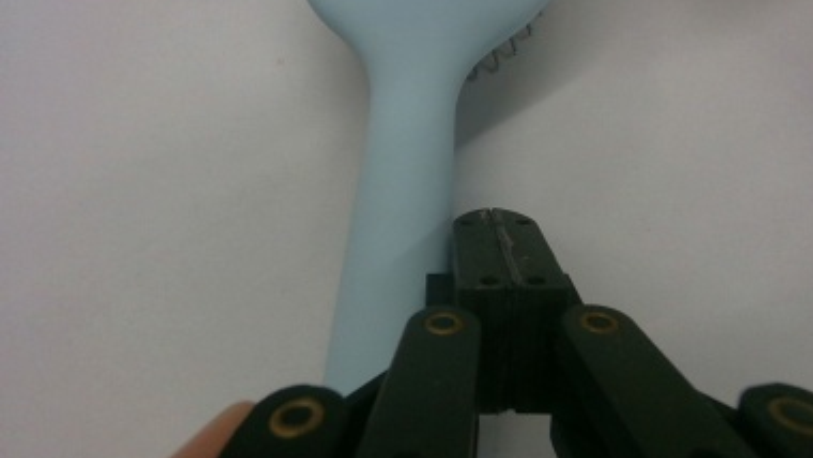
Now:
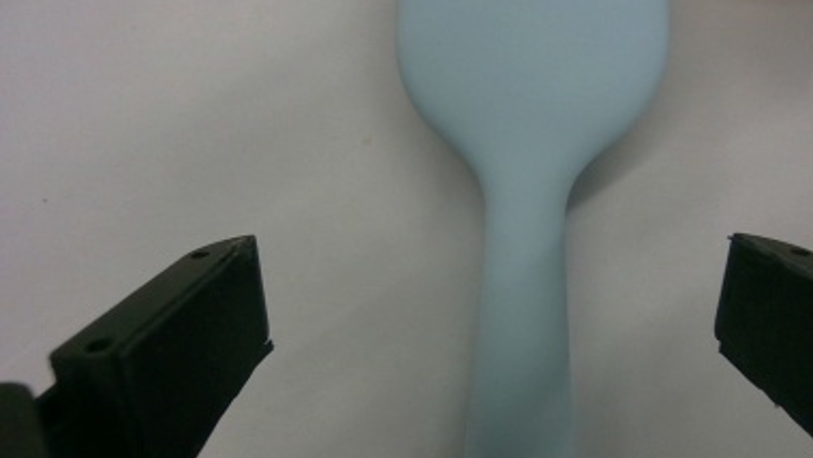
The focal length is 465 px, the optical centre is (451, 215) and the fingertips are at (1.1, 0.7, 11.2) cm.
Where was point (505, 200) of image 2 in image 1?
[391, 90]
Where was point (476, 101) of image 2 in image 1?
out of view
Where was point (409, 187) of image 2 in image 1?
[318, 108]
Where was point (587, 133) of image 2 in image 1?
[480, 19]
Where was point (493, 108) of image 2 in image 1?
out of view
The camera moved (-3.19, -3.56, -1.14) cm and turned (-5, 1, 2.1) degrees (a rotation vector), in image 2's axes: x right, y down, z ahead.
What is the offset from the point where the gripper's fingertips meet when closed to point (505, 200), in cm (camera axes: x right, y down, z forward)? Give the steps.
In image 1: (391, 90)
Lens distortion: small
With the camera's turn undone = (391, 90) rotated by (5, -1, -2.1) degrees = (375, 47)
Parallax in y = 47 − 200 = -153 px
Pixels from centre = 47 − 215 = -168 px
Depth = (focal length × move down − pixels from centre × move ahead) ÷ parallax = (465 × (-3.56) − (-168) × (-1.14)) ÷ (-153) = (-1655.4 − 191.52) ÷ (-153) = -1846.92 ÷ (-153) = 12.1 cm
Right of the camera = (x − centre x) × depth ÷ focal length = (505 − 451) × 12.1 ÷ 465 = 1.4 cm
Down from the camera = (y − centre y) × depth ÷ focal length = (200 − 215) × 12.1 ÷ 465 = -0.4 cm
Offset = (right, down, depth) − fingertips = (1.4, -0.4, 12.1) − (1.1, 0.7, 11.2) = (0.3, -1.1, 0.9) cm
Is that point where the fingertips would close? maybe
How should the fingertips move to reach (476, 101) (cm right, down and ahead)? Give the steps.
In image 1: out of view, so can't triangulate
Depth ≈ 12.1 cm
Right of the camera = (x − centre x) × depth ÷ focal length = (476 − 451) × 12.1 ÷ 465 = 0.7 cm
Down from the camera = (y − centre y) × depth ÷ focal length = (101 − 215) × 12.1 ÷ 465 = -3.0 cm
Offset = (right, down, depth) − fingertips = (0.7, -3.0, 12.1) − (1.1, 0.7, 11.2) = (-0.4, -3.7, 0.9) cm
Is that point where the fingertips would close? no
